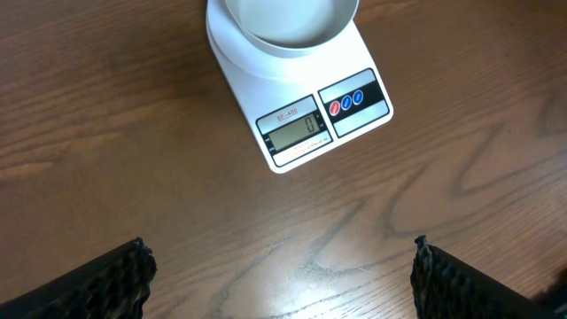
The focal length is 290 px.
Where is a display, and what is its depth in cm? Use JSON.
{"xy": [302, 128], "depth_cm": 30.3}
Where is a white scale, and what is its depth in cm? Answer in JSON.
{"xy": [314, 100], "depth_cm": 30.4}
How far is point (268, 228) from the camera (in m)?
0.310
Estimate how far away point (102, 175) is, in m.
0.295
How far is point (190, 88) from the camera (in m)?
0.311
